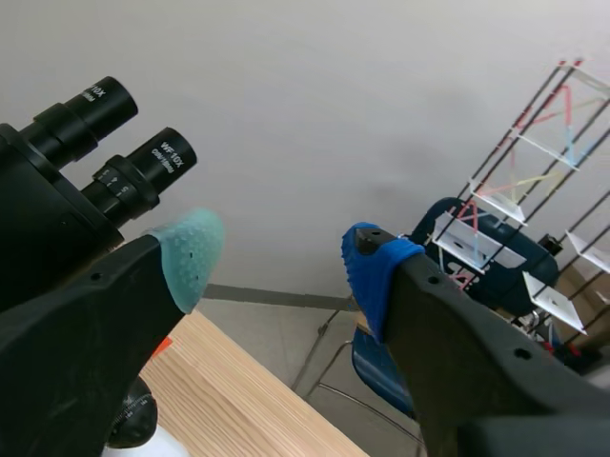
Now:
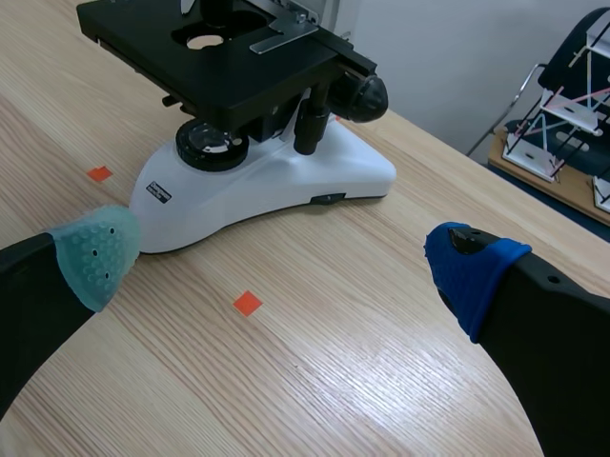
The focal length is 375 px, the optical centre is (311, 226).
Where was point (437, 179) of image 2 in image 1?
[253, 435]
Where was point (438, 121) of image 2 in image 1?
[321, 266]
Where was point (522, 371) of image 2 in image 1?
on the gripper
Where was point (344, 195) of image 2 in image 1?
out of view
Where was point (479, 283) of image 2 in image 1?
on the gripper
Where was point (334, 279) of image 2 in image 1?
out of view
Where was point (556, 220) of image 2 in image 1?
out of view
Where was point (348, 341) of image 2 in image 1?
out of view
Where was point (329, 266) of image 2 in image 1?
out of view
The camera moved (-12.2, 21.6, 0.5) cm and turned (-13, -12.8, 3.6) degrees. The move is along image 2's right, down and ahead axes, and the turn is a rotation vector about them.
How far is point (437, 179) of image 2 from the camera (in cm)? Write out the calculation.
Match in image 1: (253, 435)
Lens distortion: small
Corrected for the turn = (253, 435) rotated by (13, 12.8, -3.6) degrees = (348, 334)
Parallax in y = 334 - 179 = 155 px
Pixels from centre = 334 - 226 = 108 px
Depth = (focal length · move down - pixels from centre · move ahead) / parallax = (375 · 21.6 - 108 · 0.5) / 155 = (8100 - 54) / 155 = 8046 / 155 = 51.9 cm
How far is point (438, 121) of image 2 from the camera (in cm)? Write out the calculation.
Match in image 1: (321, 266)
Lens distortion: small
Corrected for the turn = (321, 266) rotated by (13, 12.8, -3.6) degrees = (407, 177)
Parallax in y = 177 - 121 = 56 px
Pixels from centre = 177 - 226 = -49 px
Depth = (focal length · move down - pixels from centre · move ahead) / parallax = (375 · 21.6 - (-49) · 0.5) / 56 = (8100 - (-24.5)) / 56 = 8124.5 / 56 = 145.1 cm
